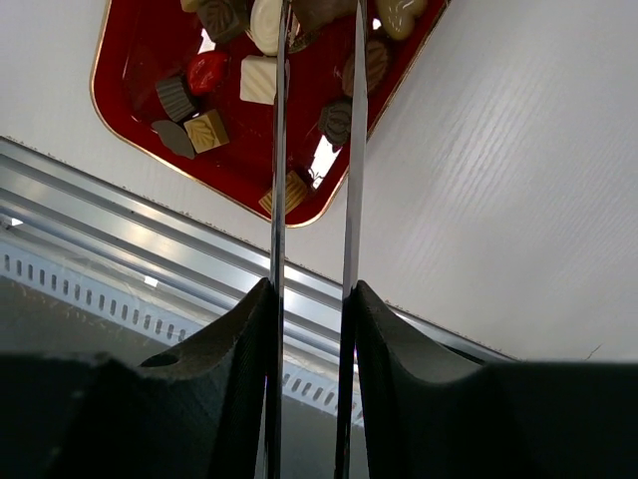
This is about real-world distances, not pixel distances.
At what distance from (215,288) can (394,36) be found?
223 mm

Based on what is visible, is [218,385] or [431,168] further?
[431,168]

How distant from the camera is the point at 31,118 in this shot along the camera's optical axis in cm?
27.8

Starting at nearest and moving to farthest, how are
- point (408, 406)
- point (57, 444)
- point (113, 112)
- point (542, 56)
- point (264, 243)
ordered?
point (57, 444) → point (408, 406) → point (542, 56) → point (113, 112) → point (264, 243)

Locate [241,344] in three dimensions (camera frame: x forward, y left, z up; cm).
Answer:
(8.8, 1.8, -2.4)

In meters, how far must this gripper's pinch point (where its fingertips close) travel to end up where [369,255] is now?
0.14

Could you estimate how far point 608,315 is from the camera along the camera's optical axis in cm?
27.6

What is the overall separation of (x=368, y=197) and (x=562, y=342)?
18.6 centimetres

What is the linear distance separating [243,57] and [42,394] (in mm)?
239

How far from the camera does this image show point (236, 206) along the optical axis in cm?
28.3

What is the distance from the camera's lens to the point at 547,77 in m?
0.22

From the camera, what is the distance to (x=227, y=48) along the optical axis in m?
0.23

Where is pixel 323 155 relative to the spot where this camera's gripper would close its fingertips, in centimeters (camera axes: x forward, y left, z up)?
(10.5, -0.5, 7.2)

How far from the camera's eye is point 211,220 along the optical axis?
29.1cm

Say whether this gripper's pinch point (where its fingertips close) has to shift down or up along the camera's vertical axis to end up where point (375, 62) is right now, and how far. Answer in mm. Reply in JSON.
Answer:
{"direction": "up", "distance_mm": 115}

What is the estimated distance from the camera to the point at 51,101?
0.27 meters

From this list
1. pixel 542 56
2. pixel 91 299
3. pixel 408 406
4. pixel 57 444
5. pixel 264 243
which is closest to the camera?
pixel 57 444

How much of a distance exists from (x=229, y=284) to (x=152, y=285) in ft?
0.23

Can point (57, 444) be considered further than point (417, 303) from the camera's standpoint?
No

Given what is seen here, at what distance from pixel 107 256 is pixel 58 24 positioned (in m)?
0.17

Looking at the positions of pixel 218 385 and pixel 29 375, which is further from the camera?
pixel 218 385

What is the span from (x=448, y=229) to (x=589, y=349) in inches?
5.83

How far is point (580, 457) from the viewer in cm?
2.9

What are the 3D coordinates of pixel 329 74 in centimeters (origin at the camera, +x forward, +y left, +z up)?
(23.3, -0.5, 9.9)

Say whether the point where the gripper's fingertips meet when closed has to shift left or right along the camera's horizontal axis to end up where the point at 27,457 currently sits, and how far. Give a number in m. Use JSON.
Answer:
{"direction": "left", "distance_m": 0.020}

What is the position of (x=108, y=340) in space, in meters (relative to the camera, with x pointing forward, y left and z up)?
(0.359, 0.197, -0.094)

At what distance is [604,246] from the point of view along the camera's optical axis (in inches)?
10.05
